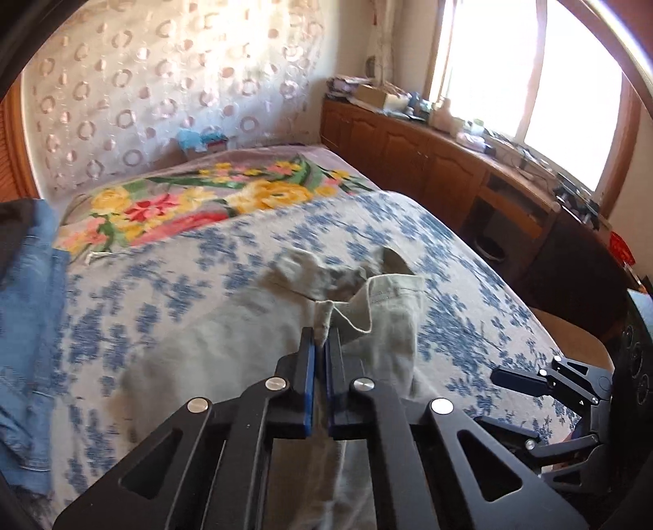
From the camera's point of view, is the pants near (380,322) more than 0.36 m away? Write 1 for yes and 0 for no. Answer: 0
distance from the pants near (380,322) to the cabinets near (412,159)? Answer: 1.478 m
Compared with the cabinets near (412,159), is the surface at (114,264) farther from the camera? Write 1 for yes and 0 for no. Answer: 0
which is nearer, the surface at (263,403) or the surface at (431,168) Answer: the surface at (263,403)
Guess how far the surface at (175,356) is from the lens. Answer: 0.157 m
